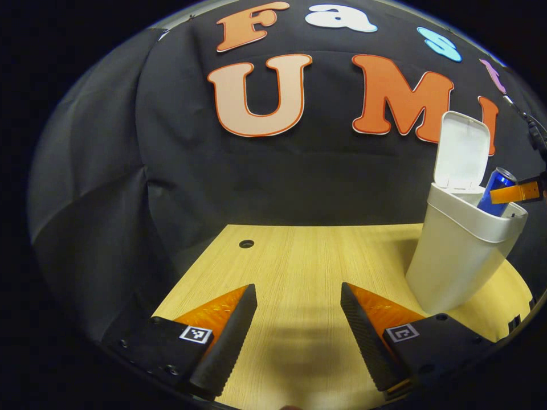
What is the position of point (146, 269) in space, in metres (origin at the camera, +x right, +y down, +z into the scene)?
(-0.444, 0.242, 0.477)

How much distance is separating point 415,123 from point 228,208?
68.3cm

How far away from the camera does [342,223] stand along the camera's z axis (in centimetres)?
59.6

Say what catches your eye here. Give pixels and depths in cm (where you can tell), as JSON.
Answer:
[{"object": "raised lid", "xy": [461, 151]}, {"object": "wooden table", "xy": [299, 268], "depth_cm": 43.6}]

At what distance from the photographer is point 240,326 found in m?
0.093

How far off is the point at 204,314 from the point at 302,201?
507 mm

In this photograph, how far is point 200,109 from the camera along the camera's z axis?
444 millimetres

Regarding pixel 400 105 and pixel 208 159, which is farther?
pixel 208 159

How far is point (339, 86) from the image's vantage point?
361 millimetres

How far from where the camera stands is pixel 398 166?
0.450 metres

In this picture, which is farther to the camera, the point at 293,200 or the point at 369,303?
the point at 293,200

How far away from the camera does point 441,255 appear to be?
210 millimetres

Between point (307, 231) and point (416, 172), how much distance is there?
43.4cm

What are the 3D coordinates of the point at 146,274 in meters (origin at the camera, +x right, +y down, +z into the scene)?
(-0.448, 0.264, 0.476)

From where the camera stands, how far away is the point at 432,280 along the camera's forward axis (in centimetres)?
22.5

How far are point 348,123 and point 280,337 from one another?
584mm

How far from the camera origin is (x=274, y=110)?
1.403ft

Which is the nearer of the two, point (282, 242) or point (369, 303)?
point (369, 303)
